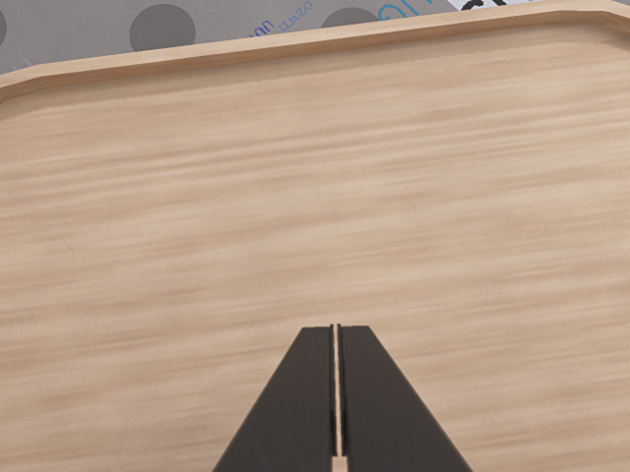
> Could you estimate how far the tray at pixel column 322, row 220 is from the camera?
Seen from the camera, the tray at pixel column 322, row 220 lies at a depth of 19.0 centimetres.
> depth from camera for the surface at column 263, row 346
The surface at column 263, row 346 has a depth from the camera of 18.3 centimetres.
> Where along the depth axis is the surface at column 449, row 162, counting from the camera?
The surface at column 449, row 162 appears at a camera distance of 19.4 centimetres.
> Please report the distance between the lens and the surface at column 185, row 198.
The surface at column 185, row 198 sits 19.2 centimetres from the camera.
> Estimate how far from the lens the surface at column 598, row 27 is.
From the viewpoint of this photo, the surface at column 598, row 27 is 20.2 centimetres away.
> Depth to the surface at column 404, row 61, please.
The scene depth at the surface at column 404, row 61 is 20.0 centimetres.
> please estimate depth for the surface at column 589, row 439
The camera's distance to the surface at column 589, row 439 comes out to 17.8 centimetres.
> How far does the surface at column 185, row 198 sit from the tray at pixel column 322, row 220?
The 3D distance between the tray at pixel column 322, row 220 and the surface at column 185, row 198 comes to 5.2 centimetres.
